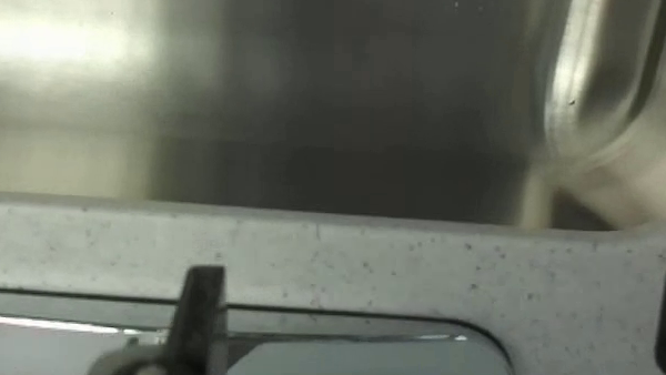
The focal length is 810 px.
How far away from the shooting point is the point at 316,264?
28.4 centimetres

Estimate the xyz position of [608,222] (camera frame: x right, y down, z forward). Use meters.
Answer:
(0.108, 0.014, 0.328)

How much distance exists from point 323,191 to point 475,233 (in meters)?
0.117

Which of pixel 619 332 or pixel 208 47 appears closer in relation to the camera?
pixel 619 332

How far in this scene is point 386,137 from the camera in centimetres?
41.6

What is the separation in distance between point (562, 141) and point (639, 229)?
0.374 ft

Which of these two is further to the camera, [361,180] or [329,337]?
[361,180]

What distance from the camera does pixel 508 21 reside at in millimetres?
403

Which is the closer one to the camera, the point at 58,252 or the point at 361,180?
the point at 58,252

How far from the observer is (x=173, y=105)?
1.346 feet

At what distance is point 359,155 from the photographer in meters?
0.415

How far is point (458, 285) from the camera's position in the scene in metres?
0.290

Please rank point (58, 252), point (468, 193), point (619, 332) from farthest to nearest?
point (468, 193), point (619, 332), point (58, 252)

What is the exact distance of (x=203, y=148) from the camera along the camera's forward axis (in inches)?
16.05

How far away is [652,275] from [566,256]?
32 millimetres

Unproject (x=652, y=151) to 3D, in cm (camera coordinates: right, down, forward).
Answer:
(13.8, -1.6, 36.3)

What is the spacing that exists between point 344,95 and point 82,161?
0.440ft

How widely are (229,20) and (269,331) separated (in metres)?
0.179

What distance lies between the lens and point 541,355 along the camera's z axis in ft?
0.997

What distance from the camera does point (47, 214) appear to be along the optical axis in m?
0.272

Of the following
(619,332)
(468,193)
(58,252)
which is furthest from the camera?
(468,193)

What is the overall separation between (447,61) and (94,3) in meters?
0.177

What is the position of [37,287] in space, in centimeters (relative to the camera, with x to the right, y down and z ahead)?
(-10.5, 3.6, 28.3)
